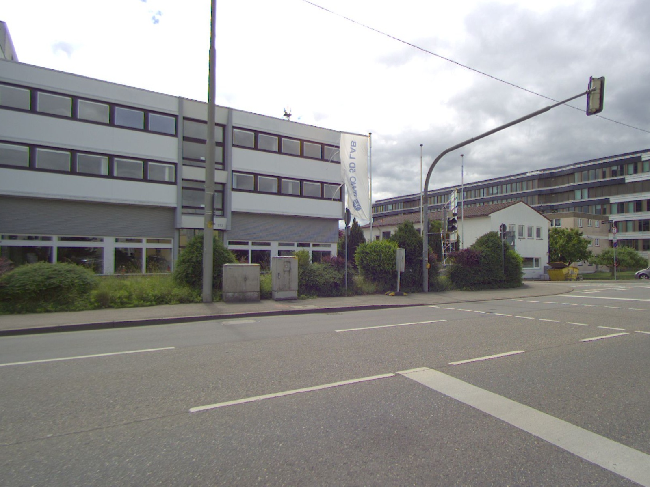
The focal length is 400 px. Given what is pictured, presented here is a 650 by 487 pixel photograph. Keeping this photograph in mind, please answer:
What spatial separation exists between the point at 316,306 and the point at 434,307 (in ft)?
11.2

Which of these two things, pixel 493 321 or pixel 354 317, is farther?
pixel 354 317

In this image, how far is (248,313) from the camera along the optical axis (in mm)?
10422

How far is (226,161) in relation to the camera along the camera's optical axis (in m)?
33.1

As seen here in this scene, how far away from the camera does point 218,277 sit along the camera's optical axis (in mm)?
13261

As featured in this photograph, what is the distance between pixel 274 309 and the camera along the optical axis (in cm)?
1104

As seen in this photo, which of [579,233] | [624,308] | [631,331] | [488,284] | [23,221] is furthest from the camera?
[579,233]

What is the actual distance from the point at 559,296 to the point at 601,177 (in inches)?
3067

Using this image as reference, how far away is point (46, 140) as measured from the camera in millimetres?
27258

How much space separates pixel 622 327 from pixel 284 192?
99.9 feet

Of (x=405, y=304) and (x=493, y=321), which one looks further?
(x=405, y=304)

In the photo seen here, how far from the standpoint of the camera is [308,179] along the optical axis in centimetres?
3712

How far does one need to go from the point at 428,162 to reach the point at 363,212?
4230 mm

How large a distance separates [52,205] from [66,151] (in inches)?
200

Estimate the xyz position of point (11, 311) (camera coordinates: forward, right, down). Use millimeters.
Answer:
(9837, -7265, 1534)

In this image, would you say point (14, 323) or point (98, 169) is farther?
point (98, 169)

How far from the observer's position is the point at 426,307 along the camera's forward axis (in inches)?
456

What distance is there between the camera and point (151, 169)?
3655 cm

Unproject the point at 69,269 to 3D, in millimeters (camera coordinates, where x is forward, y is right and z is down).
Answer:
(11474, -6973, 689)

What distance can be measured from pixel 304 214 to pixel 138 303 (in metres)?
27.1

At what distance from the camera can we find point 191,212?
3232 centimetres

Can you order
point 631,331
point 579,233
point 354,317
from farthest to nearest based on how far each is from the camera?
point 579,233
point 354,317
point 631,331

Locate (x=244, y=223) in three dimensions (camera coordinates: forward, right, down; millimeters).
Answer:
(34738, -6826, -1689)
